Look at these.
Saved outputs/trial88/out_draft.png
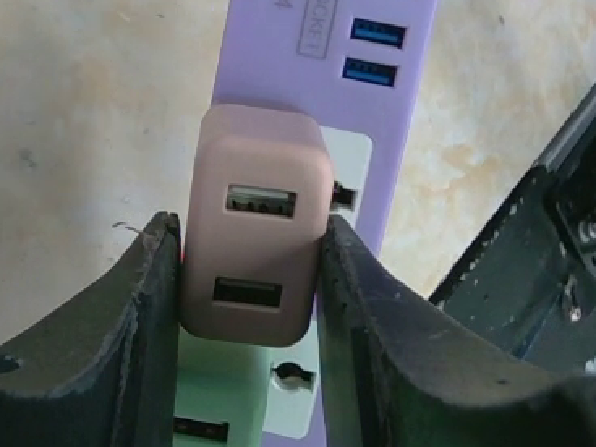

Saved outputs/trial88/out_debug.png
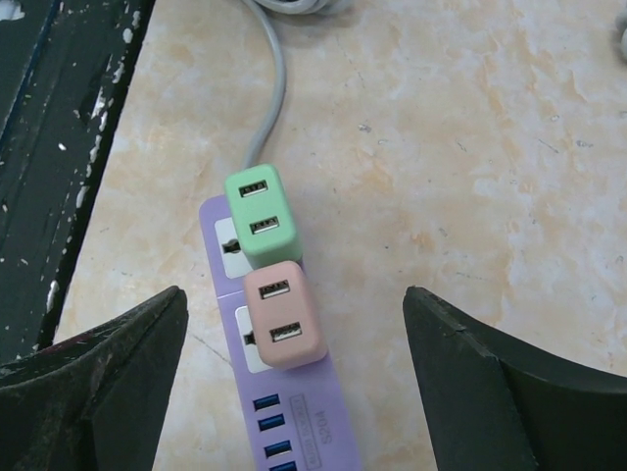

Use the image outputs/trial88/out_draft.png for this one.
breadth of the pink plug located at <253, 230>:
2.5 cm
